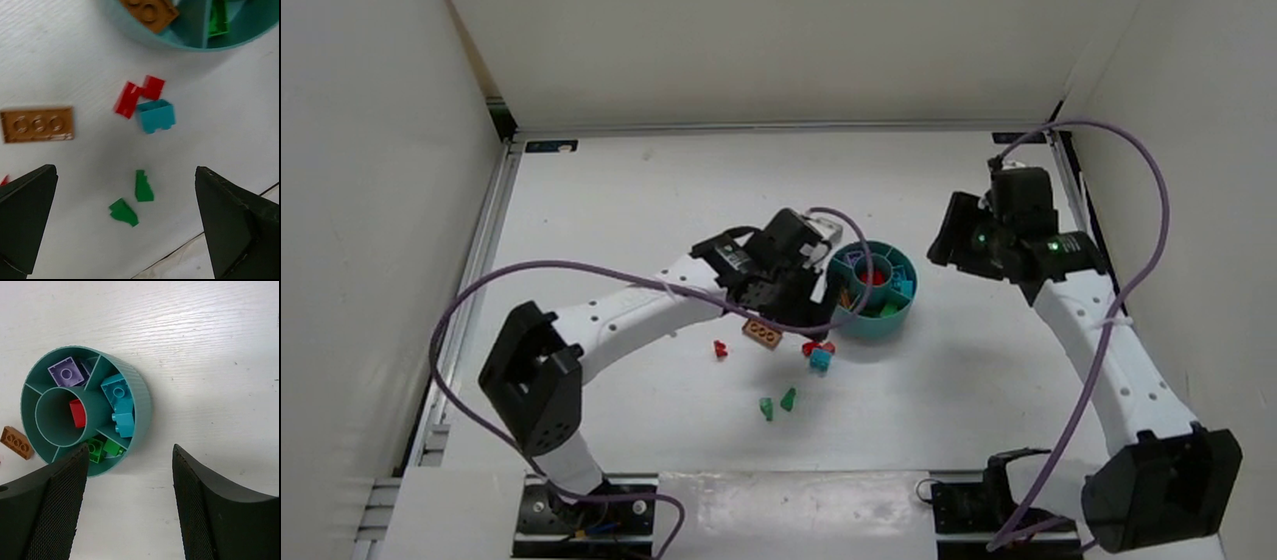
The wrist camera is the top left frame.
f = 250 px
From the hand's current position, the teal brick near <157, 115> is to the right.
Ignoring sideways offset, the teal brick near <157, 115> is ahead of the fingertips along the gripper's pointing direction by 8 centimetres.
